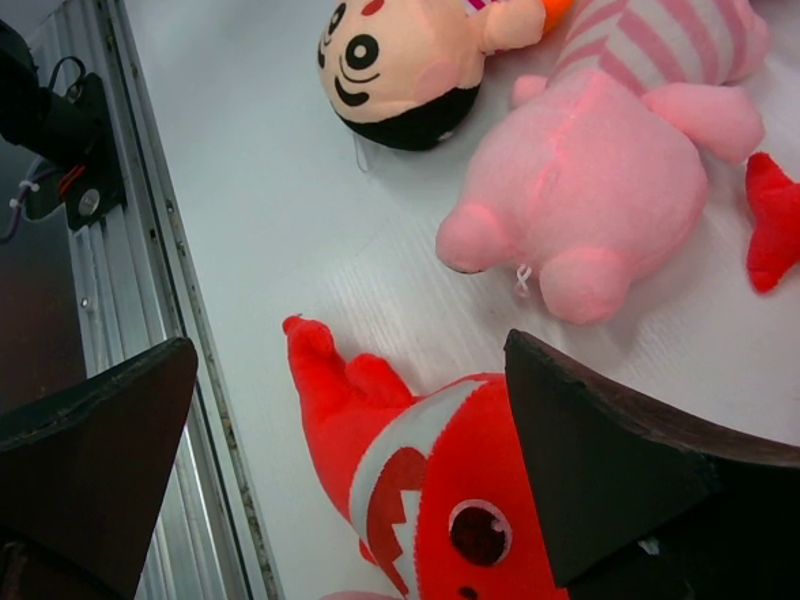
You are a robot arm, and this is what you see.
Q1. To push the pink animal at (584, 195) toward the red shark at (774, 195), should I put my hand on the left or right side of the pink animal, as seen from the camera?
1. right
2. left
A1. 2

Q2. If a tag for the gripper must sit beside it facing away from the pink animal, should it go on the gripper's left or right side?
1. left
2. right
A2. 1

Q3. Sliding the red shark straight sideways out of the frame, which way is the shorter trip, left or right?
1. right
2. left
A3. 1

